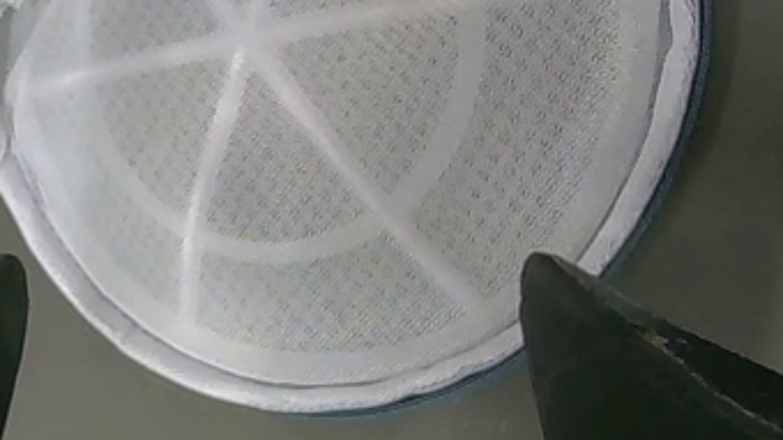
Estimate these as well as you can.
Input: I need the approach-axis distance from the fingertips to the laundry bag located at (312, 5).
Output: 6.6 cm
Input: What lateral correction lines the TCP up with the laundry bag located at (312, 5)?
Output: right 0.8 cm
